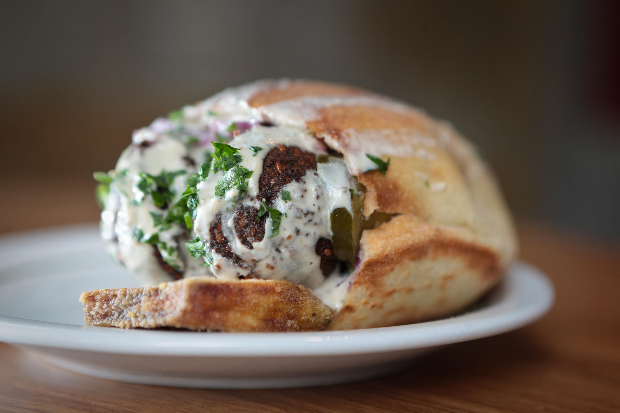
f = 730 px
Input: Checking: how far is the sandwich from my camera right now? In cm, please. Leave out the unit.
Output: 22
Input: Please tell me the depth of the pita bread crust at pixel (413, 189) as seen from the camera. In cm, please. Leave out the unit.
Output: 25
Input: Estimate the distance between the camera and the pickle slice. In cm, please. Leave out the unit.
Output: 23
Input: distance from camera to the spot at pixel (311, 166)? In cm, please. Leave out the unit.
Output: 23
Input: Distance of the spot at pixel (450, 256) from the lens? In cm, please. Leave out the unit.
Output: 25
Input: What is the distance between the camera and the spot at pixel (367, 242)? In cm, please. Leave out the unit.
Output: 23
